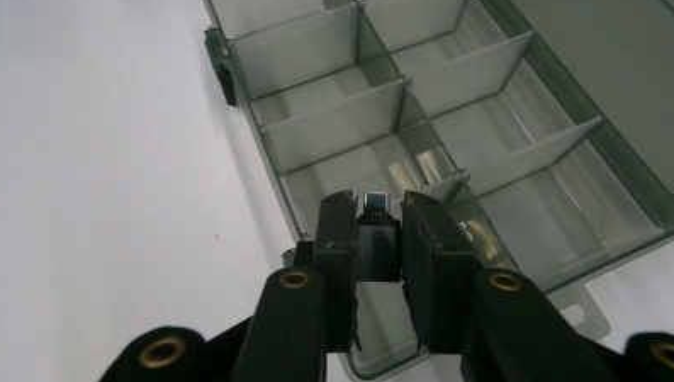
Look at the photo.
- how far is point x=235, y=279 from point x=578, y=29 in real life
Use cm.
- 23.9 cm
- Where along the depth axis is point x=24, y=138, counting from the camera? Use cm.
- 19.8 cm
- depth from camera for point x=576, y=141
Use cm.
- 15.6 cm
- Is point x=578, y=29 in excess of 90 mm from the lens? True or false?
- true
